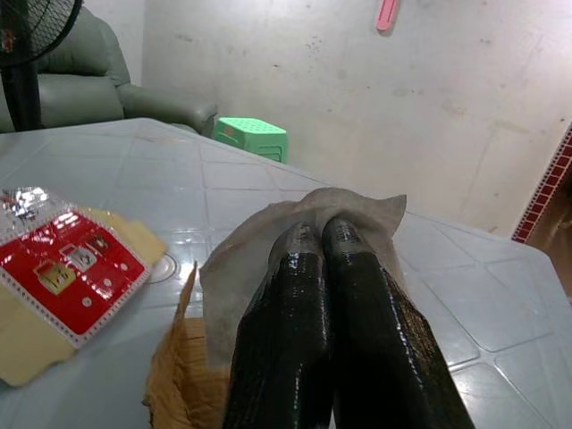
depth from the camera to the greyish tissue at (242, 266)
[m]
0.123 m
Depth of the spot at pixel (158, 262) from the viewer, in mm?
312 mm
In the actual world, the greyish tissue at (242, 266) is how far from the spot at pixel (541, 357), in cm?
31.6 cm
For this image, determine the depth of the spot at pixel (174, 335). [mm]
198 mm
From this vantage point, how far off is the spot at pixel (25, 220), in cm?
24.5 cm
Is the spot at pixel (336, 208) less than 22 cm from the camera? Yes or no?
yes
